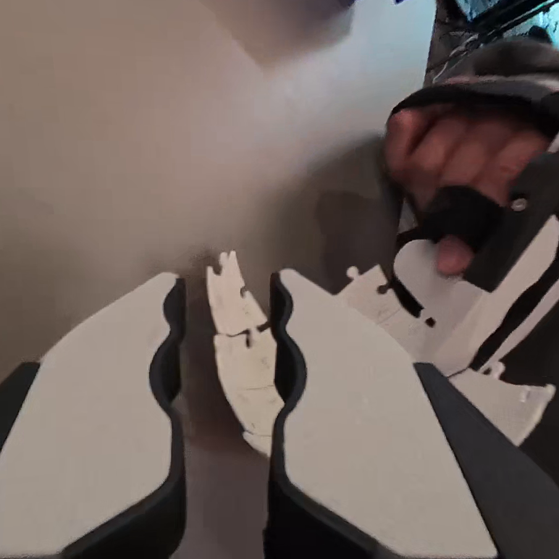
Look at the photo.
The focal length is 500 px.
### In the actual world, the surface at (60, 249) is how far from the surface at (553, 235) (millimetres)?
Best guess: 202 millimetres.

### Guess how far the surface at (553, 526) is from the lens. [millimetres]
The surface at (553, 526) sits about 67 millimetres away.

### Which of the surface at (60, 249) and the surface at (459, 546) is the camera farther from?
The surface at (60, 249) is further.

